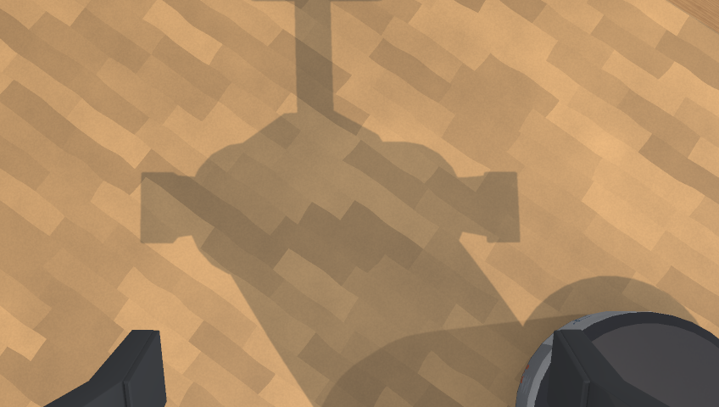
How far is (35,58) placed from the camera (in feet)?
0.94

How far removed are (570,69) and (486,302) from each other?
10.8cm

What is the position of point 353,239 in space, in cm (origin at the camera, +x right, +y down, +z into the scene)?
(-0.3, 1.5, 27.6)

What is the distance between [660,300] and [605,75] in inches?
3.88

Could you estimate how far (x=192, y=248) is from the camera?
0.900 feet

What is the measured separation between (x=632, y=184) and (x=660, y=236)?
2.5cm

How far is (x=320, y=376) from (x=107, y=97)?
150 millimetres

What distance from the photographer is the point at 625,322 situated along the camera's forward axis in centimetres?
23.8

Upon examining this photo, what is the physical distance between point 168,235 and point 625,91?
206mm

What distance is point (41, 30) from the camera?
0.946 feet

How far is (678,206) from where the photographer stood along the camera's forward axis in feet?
0.92

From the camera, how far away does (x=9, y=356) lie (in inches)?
10.52

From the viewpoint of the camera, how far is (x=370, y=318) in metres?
0.27

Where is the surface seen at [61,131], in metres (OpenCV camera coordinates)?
(-0.128, -0.031, 0.282)

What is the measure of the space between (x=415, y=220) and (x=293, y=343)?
0.236 feet

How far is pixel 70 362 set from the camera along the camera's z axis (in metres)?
0.27

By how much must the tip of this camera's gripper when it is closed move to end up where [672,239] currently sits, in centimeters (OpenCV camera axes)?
(13.2, -2.3, 12.3)

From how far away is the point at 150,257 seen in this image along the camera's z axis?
0.27 meters

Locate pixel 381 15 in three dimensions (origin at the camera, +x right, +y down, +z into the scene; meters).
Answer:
(0.010, -0.083, 0.291)

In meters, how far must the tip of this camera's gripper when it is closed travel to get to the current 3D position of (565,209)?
0.16

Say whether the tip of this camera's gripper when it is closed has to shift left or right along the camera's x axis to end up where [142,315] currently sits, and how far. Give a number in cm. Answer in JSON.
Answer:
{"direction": "left", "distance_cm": 8.8}
